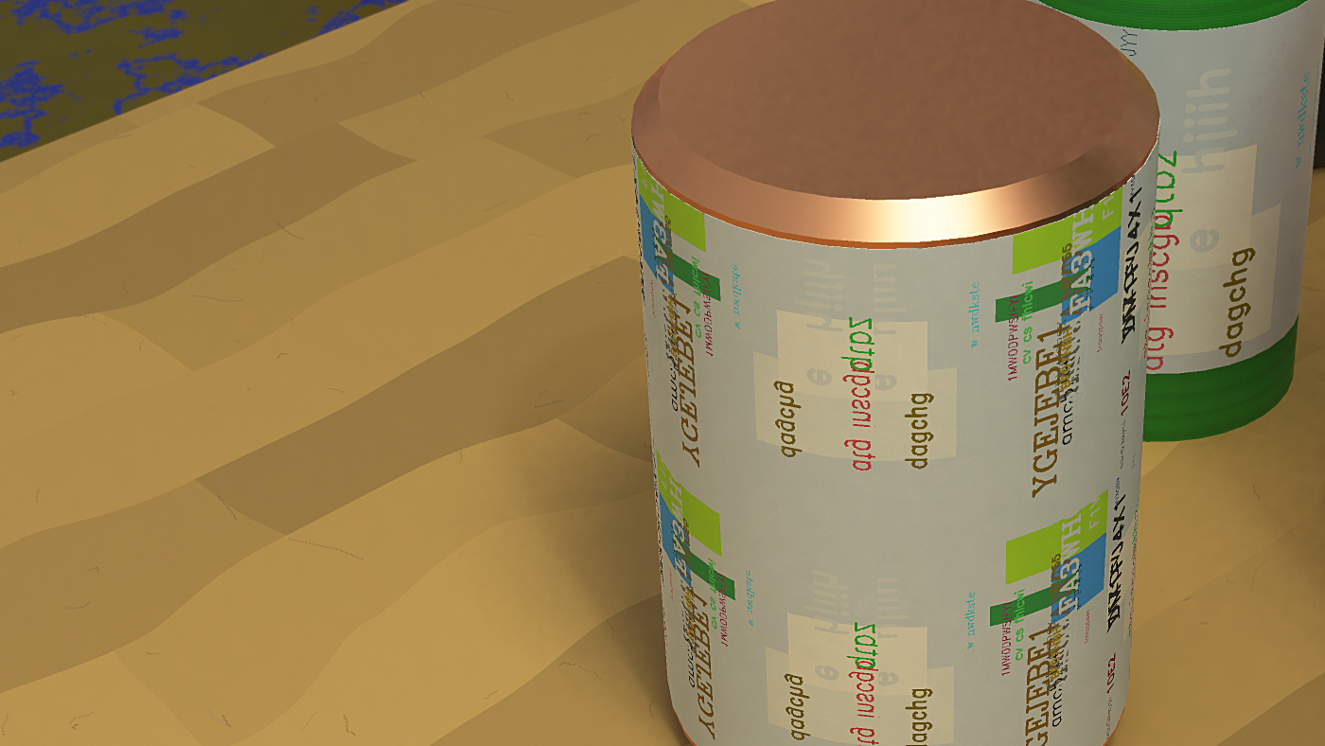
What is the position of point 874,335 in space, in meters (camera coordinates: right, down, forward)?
(0.028, -0.005, 0.350)

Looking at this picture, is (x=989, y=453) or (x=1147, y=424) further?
(x=1147, y=424)

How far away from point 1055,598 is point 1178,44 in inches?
4.31

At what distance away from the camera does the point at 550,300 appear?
53.8cm

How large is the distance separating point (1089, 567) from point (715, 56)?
0.301 ft

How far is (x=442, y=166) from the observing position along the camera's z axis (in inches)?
23.18

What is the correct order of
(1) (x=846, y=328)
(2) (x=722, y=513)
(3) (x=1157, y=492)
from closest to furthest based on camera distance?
(1) (x=846, y=328)
(2) (x=722, y=513)
(3) (x=1157, y=492)

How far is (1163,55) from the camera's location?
44.3 centimetres

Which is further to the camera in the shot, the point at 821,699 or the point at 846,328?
the point at 821,699

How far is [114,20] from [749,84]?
1.99m

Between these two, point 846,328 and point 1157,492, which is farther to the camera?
point 1157,492

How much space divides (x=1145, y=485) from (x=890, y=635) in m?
0.11

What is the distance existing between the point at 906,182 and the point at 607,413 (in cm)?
16.5

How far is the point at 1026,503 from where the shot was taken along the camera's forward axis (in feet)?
1.21

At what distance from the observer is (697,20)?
2.113 feet

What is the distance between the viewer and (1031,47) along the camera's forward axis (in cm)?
37.8

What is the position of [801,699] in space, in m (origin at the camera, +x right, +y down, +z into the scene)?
(0.020, 0.048, 0.389)

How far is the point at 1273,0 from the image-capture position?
441 mm

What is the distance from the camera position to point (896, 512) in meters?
0.37

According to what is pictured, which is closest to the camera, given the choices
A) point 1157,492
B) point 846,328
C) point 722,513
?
point 846,328

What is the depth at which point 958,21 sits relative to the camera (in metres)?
0.39

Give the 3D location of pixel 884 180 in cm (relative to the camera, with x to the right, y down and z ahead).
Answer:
(2.9, -2.5, 34.8)

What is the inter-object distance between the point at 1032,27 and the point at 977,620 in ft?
0.28
